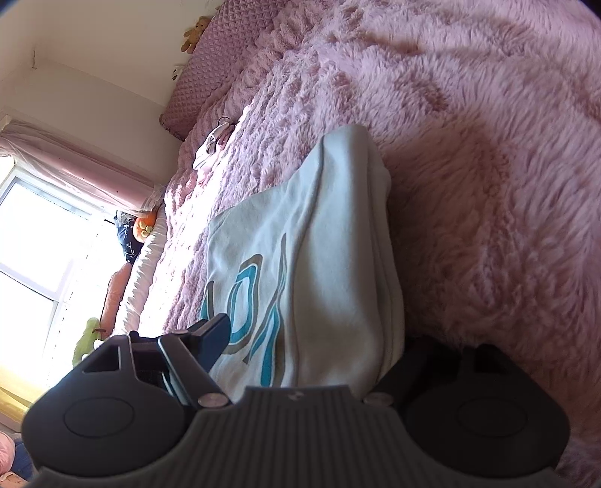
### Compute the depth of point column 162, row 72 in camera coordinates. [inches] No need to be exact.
68

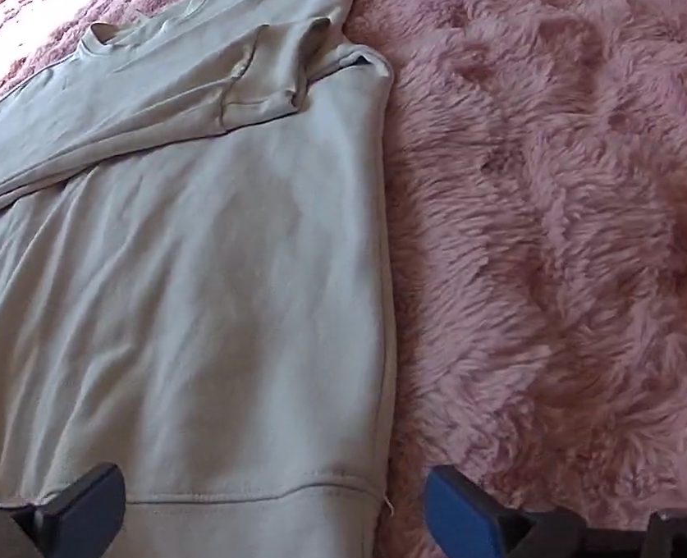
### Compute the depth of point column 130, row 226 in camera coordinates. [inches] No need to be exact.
13

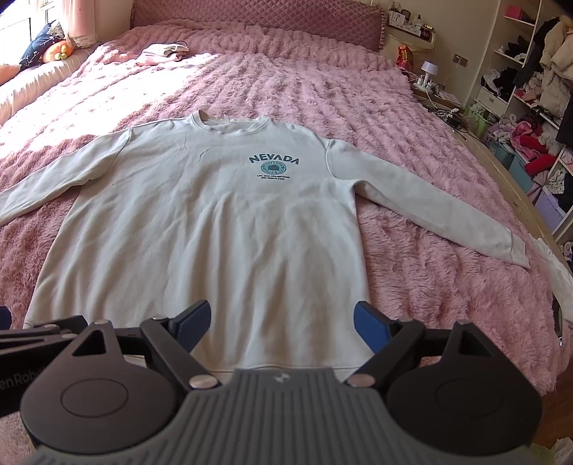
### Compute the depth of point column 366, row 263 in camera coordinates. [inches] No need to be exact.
15

